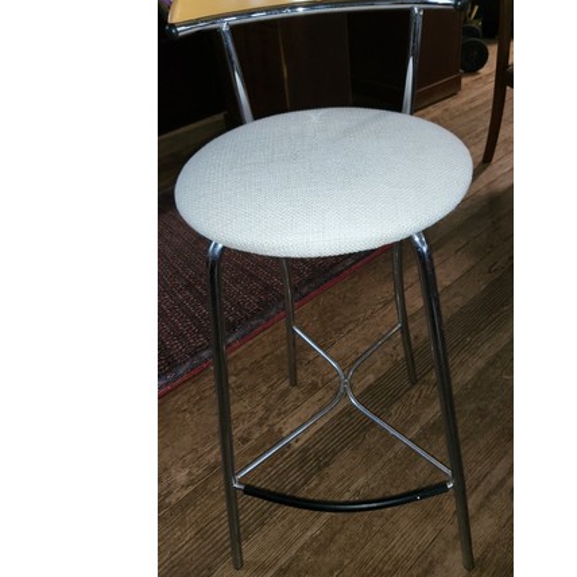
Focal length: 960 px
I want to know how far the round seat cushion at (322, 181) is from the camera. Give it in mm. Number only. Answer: 1183
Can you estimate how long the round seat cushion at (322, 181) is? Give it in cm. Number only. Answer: 36.6
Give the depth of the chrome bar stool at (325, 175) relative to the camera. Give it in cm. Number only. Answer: 119.4
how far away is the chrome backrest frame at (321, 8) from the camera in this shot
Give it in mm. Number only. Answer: 1381
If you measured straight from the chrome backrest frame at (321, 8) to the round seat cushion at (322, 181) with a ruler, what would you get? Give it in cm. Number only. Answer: 33.2
